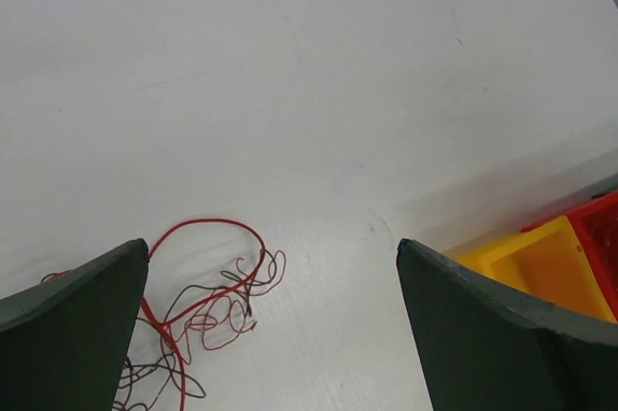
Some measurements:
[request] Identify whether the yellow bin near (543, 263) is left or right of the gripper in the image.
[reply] right
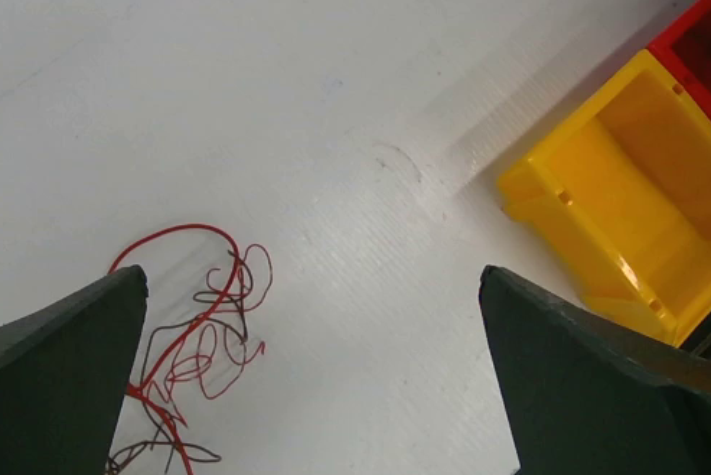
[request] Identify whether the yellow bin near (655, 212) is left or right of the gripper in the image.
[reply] right
